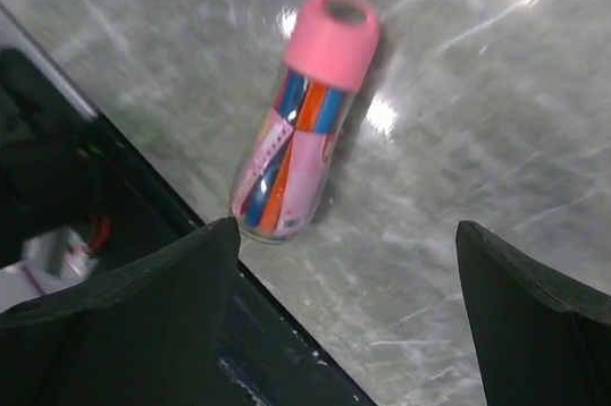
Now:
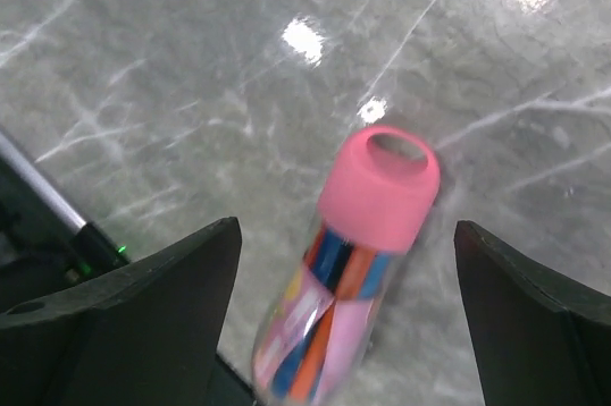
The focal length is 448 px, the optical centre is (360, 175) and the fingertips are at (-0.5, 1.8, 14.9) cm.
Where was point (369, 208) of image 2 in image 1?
[322, 47]
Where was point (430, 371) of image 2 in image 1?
[380, 221]
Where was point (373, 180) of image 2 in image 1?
[325, 25]
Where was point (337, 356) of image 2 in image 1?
[297, 185]
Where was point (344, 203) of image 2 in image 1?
[304, 46]
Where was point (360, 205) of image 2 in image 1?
[313, 46]
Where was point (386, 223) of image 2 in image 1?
[337, 61]
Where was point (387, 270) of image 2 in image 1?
[338, 111]
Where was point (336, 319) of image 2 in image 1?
[295, 149]
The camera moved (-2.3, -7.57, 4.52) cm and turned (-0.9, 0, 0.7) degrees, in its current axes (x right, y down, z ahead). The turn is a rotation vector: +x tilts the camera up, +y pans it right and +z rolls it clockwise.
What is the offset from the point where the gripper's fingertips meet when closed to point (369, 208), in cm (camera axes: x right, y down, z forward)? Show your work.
Match in image 1: (322, 47)
Lens distortion: small
With the camera's turn undone = (322, 47) rotated by (0.9, 0, -0.7) degrees = (320, 40)
Parallax in y = 40 − 208 = -168 px
Pixels from centre = 40 − 175 = -135 px
Depth = (focal length × move down − pixels from centre × move ahead) ÷ parallax = (448 × (-7.57) − (-135) × 4.52) ÷ (-168) = (-3391.36 − (-610.2)) ÷ (-168) = -2781.16 ÷ (-168) = 16.6 cm
Right of the camera = (x − centre x) × depth ÷ focal length = (369 − 360) × 16.6 ÷ 448 = 0.3 cm
Down from the camera = (y − centre y) × depth ÷ focal length = (208 − 175) × 16.6 ÷ 448 = 1.2 cm
From the fingertips = (right, down, depth) − fingertips = (0.3, 1.2, 16.6) − (-0.5, 1.8, 14.9) = (0.8, -0.6, 1.7) cm
Between the fingers? no
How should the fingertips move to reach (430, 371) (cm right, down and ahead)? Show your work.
Match in image 1: (380, 221)
Lens distortion: small
With the camera's turn undone = (380, 221) rotated by (0.9, 0, -0.7) degrees = (380, 214)
Parallax in y = 214 − 371 = -157 px
Pixels from centre = 214 − 175 = 39 px
Depth = (focal length × move down − pixels from centre × move ahead) ÷ parallax = (448 × (-7.57) − 39 × 4.52) ÷ (-157) = (-3391.36 − 176.28) ÷ (-157) = -3567.64 ÷ (-157) = 22.7 cm
Right of the camera = (x − centre x) × depth ÷ focal length = (430 − 360) × 22.7 ÷ 448 = 3.5 cm
Down from the camera = (y − centre y) × depth ÷ focal length = (371 − 175) × 22.7 ÷ 448 = 9.9 cm
From the fingertips = (right, down, depth) − fingertips = (3.5, 9.9, 22.7) − (-0.5, 1.8, 14.9) = (4.0, 8.1, 7.8) cm
Between the fingers? no
